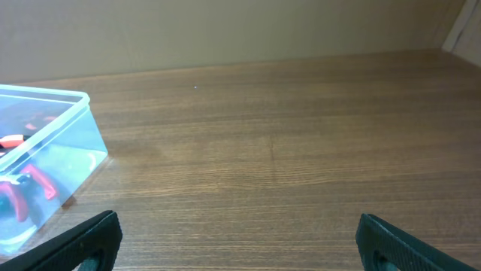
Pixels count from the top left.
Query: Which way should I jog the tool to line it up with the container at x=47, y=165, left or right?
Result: Left, I think.
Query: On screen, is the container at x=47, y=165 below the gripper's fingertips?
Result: No.
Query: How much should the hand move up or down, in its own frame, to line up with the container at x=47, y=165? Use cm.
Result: Move 7.5 cm down.
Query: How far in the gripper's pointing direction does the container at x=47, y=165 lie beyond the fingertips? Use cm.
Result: 16.0 cm more.
